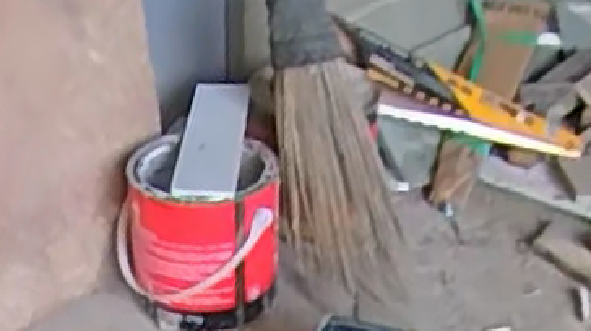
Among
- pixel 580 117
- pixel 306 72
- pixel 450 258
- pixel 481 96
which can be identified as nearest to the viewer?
pixel 306 72

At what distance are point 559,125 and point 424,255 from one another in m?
0.355

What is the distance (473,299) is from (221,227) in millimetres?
290

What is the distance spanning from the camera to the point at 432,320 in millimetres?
1101

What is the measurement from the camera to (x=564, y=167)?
4.621ft

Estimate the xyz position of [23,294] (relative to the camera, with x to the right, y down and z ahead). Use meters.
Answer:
(-0.271, 0.128, 1.039)

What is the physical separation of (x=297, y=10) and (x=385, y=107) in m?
0.249

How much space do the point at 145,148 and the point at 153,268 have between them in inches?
5.31

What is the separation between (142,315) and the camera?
3.533 ft

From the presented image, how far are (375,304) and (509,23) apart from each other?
0.562 meters

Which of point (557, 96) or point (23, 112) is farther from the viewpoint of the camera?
point (557, 96)

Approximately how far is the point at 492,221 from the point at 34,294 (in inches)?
21.66

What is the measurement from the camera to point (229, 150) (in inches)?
42.75

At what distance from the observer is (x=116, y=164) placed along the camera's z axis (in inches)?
44.19

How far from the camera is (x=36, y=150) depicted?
3.479 feet

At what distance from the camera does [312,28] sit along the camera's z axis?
1111 mm

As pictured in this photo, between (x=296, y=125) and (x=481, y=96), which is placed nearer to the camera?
(x=296, y=125)

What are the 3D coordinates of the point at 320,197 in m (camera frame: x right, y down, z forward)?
(0.025, 0.032, 1.086)

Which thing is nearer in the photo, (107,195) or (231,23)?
(107,195)

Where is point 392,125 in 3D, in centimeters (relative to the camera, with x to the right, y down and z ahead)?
(11.9, -4.9, 135.0)

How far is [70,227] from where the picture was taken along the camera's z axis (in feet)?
3.595

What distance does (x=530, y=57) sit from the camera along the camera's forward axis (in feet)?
5.120

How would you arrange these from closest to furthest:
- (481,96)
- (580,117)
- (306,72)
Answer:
(306,72) < (481,96) < (580,117)
